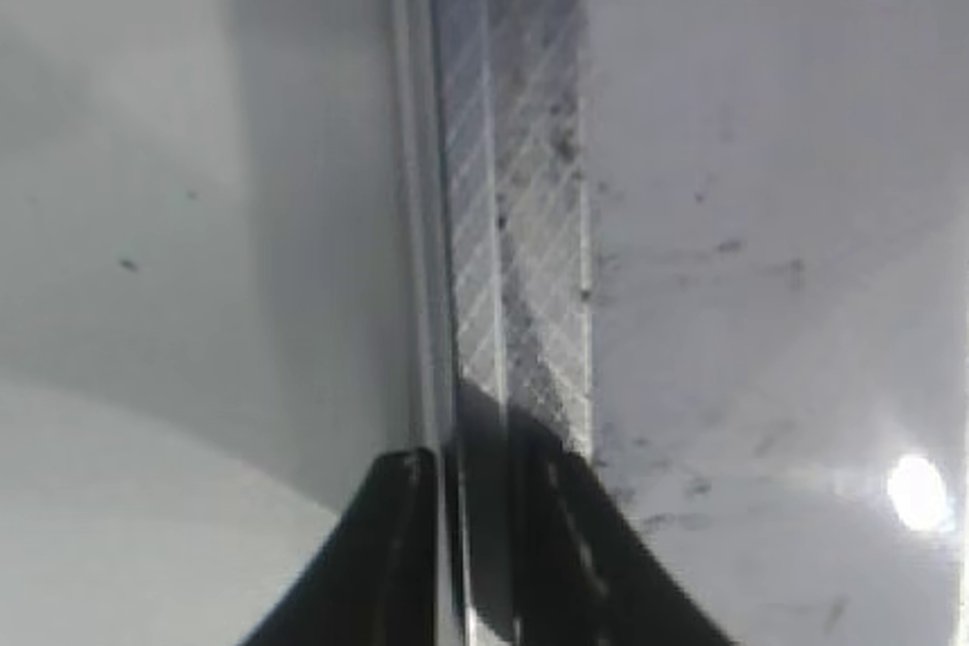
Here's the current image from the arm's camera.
- How far sideways, vertically and forward or back is the frame rail at x=504, y=143 from the tool tip? Reply in plain English.
- To get to the frame rail at x=504, y=143: 0.002 m to the right, 0.046 m up and 0.005 m forward.
